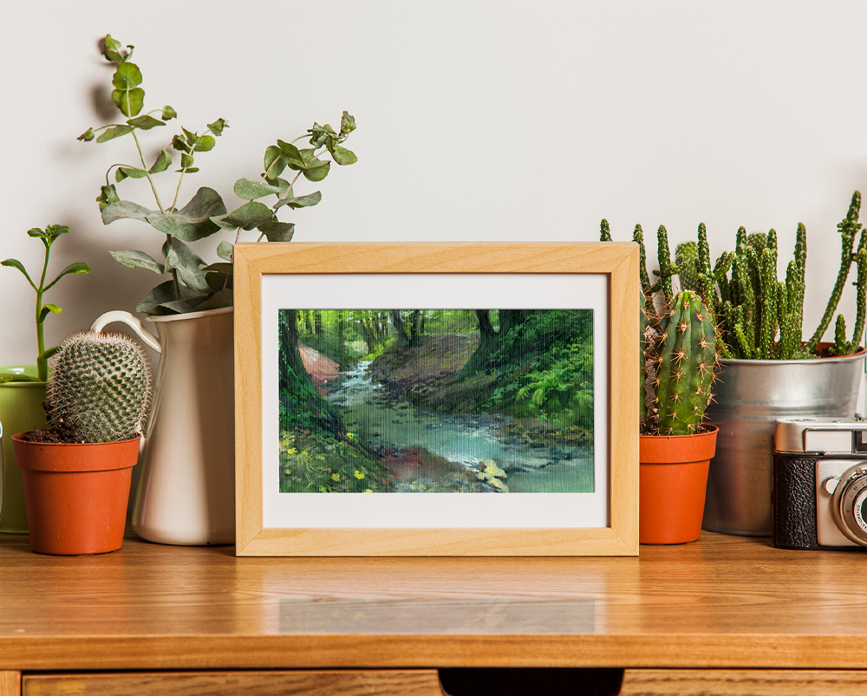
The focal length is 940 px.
The z-distance from the camera to the framed painting near (x=435, y=398) is 63.2 cm.
The straight-line distance between the light wood frame near (x=438, y=263) and the potted plant near (x=197, y=299) is 17.4 cm.
The estimated depth of the potted plant near (x=197, y=299) from the camera is 66.0 cm.
The real-world distance between the white ceramic pitcher near (x=188, y=430) and the framed painting near (x=435, y=398) is approximately 17.0 cm.
Along the camera's viewing axis, the white ceramic pitcher is 64.1 cm out.
Point (x=594, y=354) and the terracotta pot near (x=75, y=494) sit about 35.0 cm from each other.
